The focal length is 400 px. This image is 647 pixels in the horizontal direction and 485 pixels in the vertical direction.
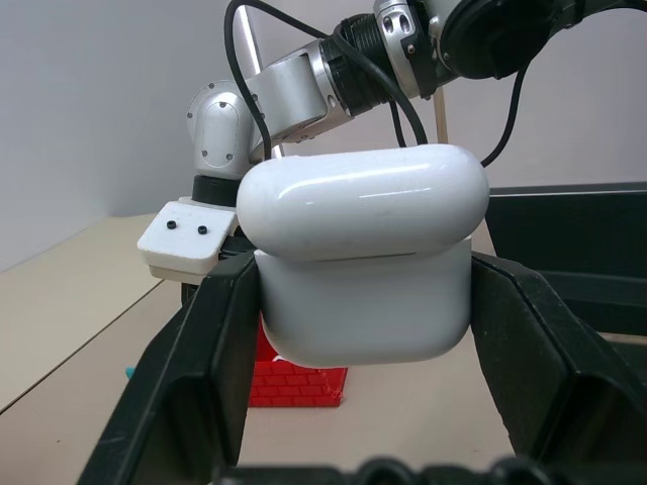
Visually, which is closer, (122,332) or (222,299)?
(222,299)

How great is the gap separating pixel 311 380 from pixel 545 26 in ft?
0.794

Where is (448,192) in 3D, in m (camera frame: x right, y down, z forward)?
(0.023, -0.010, 0.074)

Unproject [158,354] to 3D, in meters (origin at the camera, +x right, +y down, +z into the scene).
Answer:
(-0.027, 0.018, 0.063)

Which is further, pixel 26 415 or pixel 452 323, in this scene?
pixel 26 415

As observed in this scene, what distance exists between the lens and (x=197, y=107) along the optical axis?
27.5 cm

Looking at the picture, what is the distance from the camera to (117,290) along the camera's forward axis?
0.496 meters

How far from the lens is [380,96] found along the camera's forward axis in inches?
10.74

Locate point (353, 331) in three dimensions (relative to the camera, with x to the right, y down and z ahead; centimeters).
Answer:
(0.7, 2.0, 9.1)

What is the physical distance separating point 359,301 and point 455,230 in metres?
0.026

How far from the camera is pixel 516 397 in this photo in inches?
2.84

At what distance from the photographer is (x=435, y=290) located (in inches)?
3.44

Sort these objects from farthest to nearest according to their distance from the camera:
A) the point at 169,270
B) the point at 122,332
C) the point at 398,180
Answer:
the point at 122,332
the point at 169,270
the point at 398,180

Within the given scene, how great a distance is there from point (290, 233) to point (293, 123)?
21.5 centimetres

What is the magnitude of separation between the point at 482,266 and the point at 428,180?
0.026 m

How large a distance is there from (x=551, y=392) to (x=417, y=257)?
36mm

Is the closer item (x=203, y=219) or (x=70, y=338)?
(x=203, y=219)

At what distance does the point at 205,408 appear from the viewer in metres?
0.062

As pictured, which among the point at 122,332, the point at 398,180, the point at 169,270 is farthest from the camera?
the point at 122,332

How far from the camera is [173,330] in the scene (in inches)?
2.64

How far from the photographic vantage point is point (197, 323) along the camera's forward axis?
6.8 centimetres

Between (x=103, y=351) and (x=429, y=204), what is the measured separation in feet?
1.260

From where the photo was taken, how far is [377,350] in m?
0.092
